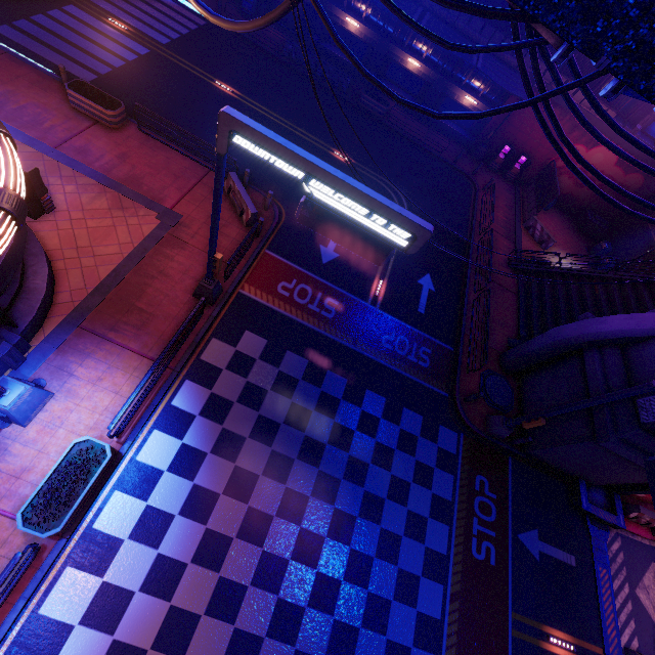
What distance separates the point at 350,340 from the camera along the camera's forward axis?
14.5 meters

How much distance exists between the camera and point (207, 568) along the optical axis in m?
9.20

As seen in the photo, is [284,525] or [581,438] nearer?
[284,525]

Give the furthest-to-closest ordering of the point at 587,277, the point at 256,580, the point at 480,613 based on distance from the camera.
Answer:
1. the point at 587,277
2. the point at 480,613
3. the point at 256,580

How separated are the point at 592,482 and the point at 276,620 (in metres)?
14.7

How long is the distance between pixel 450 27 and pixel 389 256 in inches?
913

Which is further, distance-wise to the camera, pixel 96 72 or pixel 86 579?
pixel 96 72

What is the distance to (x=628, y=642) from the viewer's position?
41.7 feet

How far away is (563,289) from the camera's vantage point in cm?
2009

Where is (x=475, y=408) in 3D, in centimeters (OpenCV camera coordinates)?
(677, 372, 1499)

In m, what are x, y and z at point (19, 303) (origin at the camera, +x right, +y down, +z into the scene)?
(-9.08, -0.71, 9.67)

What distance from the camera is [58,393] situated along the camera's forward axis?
380 inches

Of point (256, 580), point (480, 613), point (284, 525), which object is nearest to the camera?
point (256, 580)

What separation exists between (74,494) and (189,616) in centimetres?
440

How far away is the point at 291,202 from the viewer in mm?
17141

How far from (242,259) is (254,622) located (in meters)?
12.3

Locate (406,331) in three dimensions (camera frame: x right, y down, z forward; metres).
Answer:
(3.86, 0.17, 15.92)

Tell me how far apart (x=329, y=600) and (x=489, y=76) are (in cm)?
2735

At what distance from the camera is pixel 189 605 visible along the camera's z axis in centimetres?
873

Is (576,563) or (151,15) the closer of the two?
(576,563)

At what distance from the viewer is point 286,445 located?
1147 cm

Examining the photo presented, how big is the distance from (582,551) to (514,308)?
39.4 feet

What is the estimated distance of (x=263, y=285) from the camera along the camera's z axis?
46.5 ft
